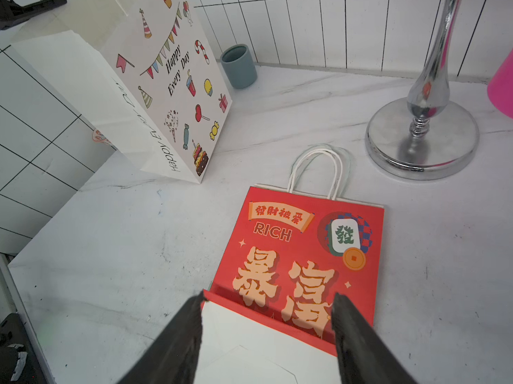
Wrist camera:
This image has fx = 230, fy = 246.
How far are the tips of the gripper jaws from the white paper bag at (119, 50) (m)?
0.312

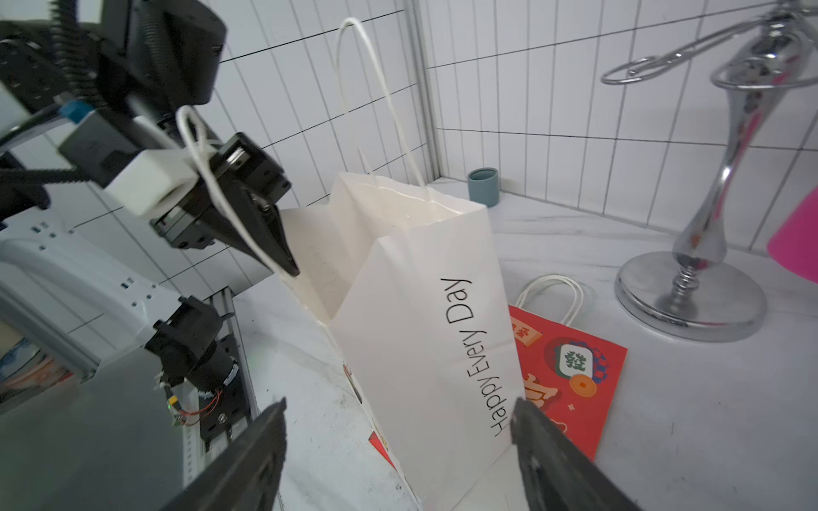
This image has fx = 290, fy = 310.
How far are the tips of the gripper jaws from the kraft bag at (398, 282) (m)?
0.089

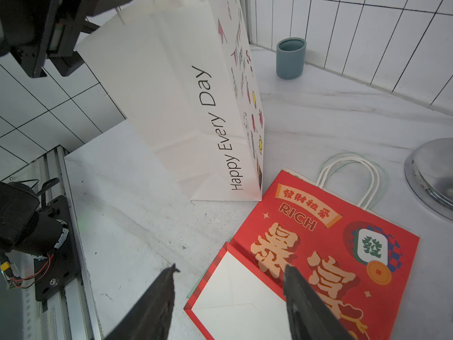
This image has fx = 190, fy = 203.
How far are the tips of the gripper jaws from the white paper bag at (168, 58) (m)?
0.164

